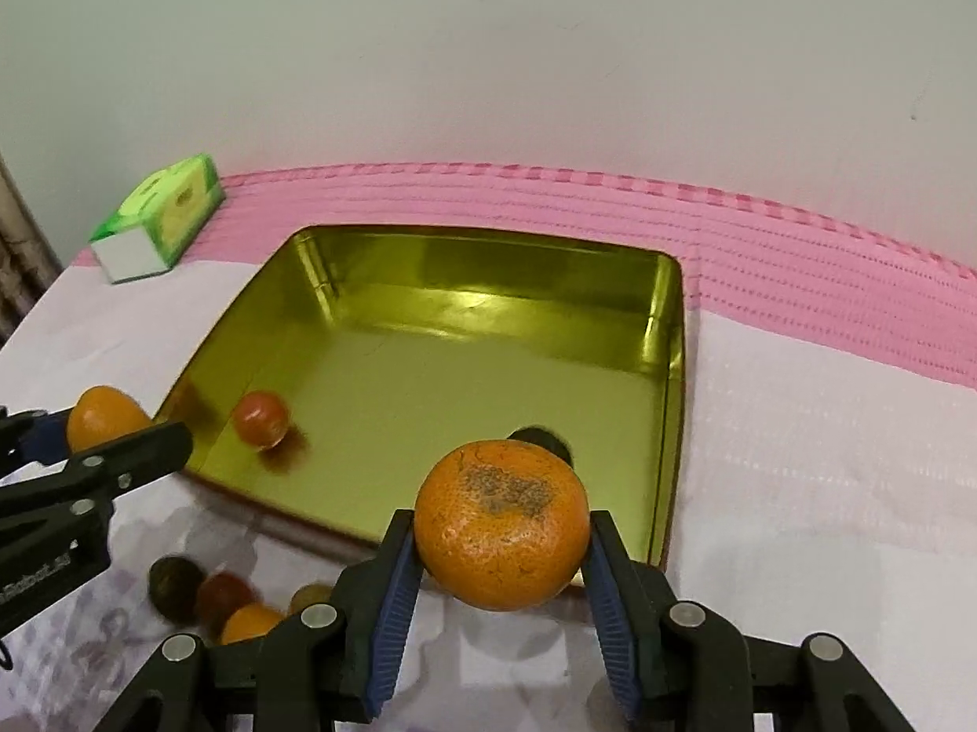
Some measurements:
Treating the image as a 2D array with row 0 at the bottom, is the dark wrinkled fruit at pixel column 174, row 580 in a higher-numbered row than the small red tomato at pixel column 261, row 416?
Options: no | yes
no
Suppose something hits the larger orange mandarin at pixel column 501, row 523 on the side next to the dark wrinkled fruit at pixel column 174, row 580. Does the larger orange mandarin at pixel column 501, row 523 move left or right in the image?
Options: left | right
right
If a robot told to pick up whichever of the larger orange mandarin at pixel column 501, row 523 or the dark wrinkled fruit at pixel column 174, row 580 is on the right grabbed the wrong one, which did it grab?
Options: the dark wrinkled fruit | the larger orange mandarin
the dark wrinkled fruit
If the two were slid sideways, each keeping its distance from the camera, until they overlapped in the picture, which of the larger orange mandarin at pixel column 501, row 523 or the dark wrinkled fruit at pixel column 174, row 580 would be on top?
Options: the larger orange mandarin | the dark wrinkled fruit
the larger orange mandarin
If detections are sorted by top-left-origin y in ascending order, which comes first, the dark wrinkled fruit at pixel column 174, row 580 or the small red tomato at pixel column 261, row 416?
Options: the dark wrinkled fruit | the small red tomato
the small red tomato
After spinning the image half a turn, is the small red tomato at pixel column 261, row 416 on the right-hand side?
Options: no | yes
yes
